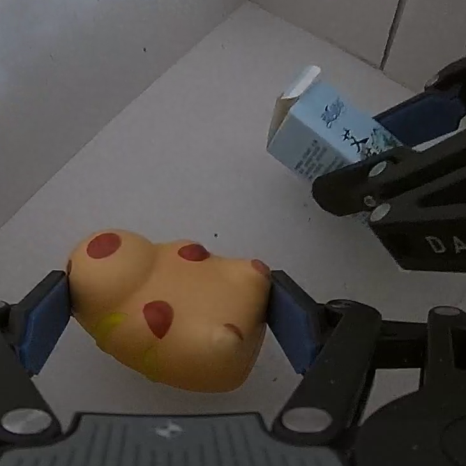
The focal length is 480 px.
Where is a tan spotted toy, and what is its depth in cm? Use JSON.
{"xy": [177, 313], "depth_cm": 13.2}
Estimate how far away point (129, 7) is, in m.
0.223
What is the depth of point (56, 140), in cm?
23.4
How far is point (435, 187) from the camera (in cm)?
10.4
